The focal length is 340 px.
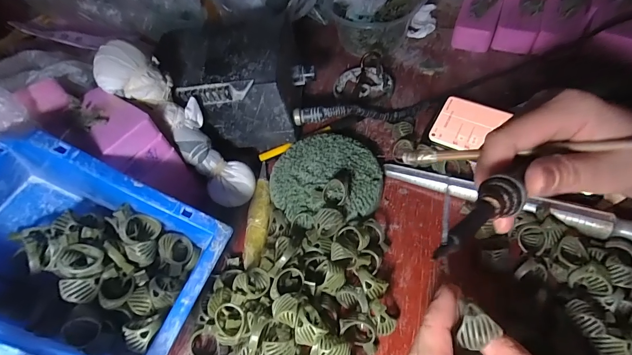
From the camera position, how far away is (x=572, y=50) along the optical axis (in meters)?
0.389

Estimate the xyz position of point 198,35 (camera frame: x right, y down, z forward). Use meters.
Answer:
(-0.125, -0.152, 0.370)

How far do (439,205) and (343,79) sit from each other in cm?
19.4

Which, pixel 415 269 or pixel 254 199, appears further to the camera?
pixel 254 199

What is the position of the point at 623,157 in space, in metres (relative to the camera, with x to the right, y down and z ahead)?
(0.167, -0.011, 0.179)

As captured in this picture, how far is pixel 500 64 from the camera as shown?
418mm

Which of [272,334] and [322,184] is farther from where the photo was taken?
[322,184]

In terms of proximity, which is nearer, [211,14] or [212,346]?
[212,346]

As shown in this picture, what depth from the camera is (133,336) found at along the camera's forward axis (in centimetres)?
22.6

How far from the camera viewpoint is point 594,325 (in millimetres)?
216

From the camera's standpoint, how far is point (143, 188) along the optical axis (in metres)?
0.239

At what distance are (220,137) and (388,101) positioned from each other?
0.630 feet

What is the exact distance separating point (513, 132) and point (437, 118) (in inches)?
6.72

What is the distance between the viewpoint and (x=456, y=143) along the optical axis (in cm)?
34.0

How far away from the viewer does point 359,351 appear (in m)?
0.250

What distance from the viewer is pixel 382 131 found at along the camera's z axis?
14.67 inches

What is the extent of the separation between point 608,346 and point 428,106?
0.259m

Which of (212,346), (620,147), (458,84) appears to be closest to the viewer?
(620,147)

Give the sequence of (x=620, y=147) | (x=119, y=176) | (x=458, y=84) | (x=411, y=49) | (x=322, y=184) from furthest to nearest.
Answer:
(x=411, y=49) > (x=458, y=84) > (x=322, y=184) > (x=119, y=176) > (x=620, y=147)

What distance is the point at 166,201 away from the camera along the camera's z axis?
0.794ft

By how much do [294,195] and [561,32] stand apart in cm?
37.6

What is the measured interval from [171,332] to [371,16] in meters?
0.365

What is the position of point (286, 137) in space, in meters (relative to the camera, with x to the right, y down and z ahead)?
(-0.030, -0.040, 0.349)
